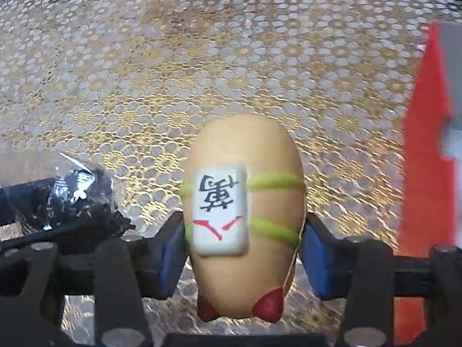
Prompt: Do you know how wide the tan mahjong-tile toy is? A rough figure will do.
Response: 4 cm

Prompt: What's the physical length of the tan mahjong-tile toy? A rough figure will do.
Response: 7 cm

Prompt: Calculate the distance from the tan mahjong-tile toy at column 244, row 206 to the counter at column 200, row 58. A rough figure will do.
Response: 31 cm

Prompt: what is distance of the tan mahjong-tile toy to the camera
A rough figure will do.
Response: 12 cm

